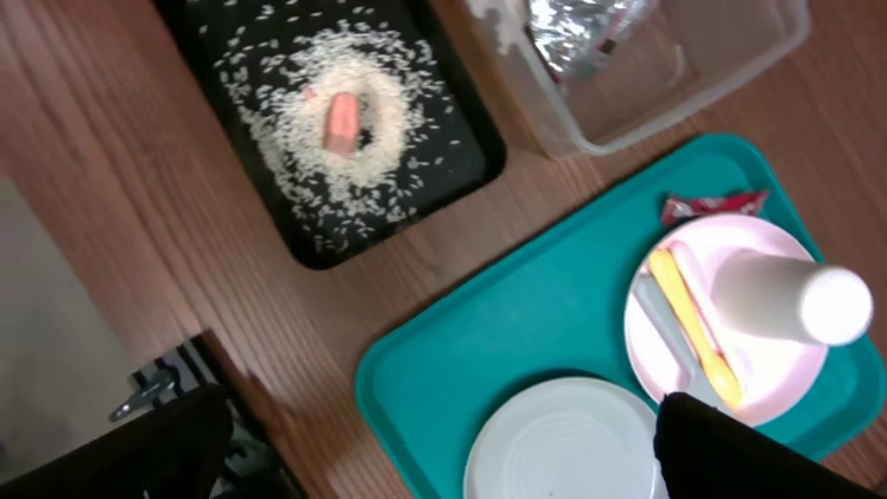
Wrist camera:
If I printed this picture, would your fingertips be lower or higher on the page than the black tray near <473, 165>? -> Lower.
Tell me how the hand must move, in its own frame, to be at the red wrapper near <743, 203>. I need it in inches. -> 10.1 inches right; 2.4 inches down; 11.6 inches forward.
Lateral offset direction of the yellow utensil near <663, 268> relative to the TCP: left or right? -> Right.
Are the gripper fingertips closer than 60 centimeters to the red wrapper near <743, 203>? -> Yes.
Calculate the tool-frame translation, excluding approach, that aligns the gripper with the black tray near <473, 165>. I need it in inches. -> 0.9 inches right; 1.3 inches down.
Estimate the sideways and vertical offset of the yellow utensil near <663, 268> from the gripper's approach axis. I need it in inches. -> 7.3 inches right; 4.3 inches down.
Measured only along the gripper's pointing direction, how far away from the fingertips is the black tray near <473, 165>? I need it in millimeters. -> 310 millimeters.
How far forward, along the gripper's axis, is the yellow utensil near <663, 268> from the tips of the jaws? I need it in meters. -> 0.269 meters.
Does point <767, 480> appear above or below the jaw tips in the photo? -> Below.
